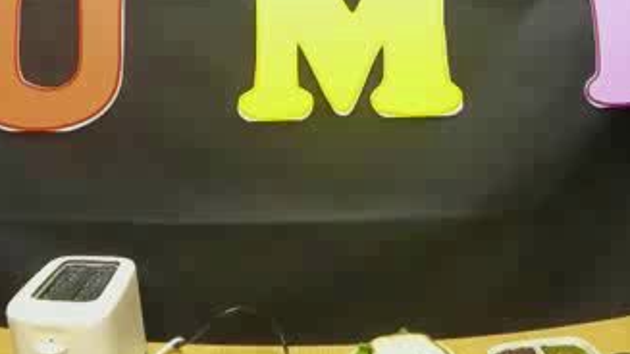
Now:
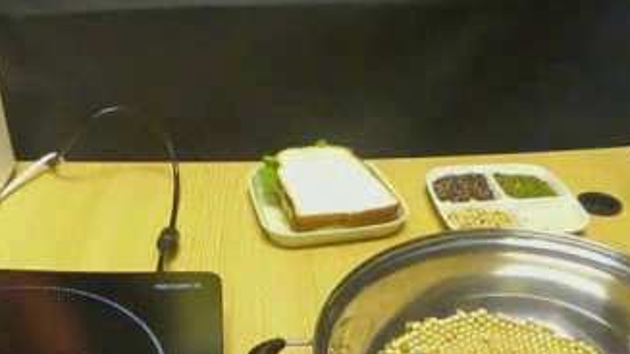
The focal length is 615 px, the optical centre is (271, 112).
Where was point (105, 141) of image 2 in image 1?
[225, 330]
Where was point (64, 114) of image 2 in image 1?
[187, 307]
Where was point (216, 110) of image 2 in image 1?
[311, 303]
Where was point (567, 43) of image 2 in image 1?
[604, 231]
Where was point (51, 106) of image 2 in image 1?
[173, 300]
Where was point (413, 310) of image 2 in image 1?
out of view
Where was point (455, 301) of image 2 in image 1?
out of view
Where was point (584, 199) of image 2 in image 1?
out of view
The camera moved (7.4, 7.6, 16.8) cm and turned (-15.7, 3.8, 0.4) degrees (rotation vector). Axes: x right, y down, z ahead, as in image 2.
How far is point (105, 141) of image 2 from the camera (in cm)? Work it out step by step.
Match in image 1: (225, 330)
Lens distortion: too large to triangulate
Depth by eye ≈ 77.5 cm
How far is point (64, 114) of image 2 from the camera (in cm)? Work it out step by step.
Match in image 1: (187, 307)
Lens distortion: too large to triangulate
Depth by eye ≈ 76.3 cm
